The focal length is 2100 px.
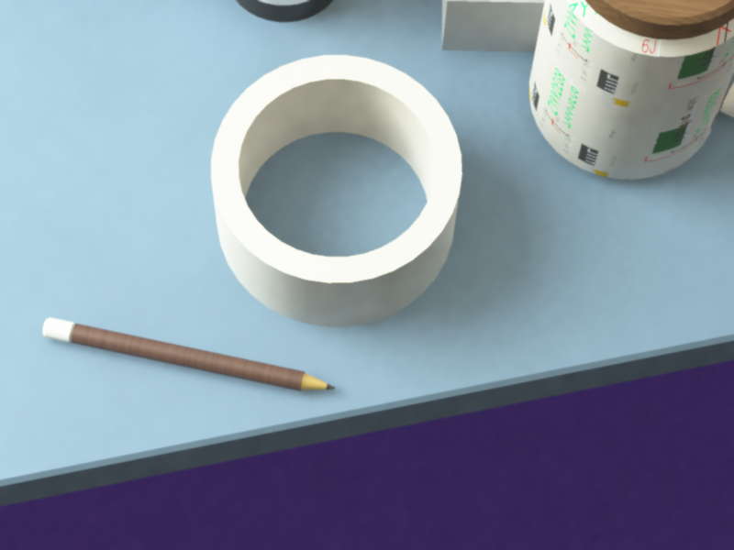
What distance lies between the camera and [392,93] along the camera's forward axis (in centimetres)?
82.2

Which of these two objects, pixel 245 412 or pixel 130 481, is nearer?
pixel 245 412

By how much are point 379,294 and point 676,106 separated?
13.4 centimetres

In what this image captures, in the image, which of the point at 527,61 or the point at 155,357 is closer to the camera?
the point at 155,357

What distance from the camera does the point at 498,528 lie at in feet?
4.97

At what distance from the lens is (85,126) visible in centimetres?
86.8

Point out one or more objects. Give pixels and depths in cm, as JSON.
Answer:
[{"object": "pen", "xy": [182, 356], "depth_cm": 82.2}]

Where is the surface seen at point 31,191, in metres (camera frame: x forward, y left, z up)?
(0.856, 0.137, 0.034)

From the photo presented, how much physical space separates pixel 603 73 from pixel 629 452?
0.79 m

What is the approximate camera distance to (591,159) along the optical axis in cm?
84.6

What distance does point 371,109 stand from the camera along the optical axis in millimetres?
843

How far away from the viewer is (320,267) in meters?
0.79

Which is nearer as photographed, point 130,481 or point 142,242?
point 142,242

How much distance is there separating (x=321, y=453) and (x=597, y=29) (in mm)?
812

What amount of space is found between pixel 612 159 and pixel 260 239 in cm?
14.9

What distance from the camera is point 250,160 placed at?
84.3cm

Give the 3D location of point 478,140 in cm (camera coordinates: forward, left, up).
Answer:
(86.8, -4.6, 5.6)

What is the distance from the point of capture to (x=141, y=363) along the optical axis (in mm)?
829
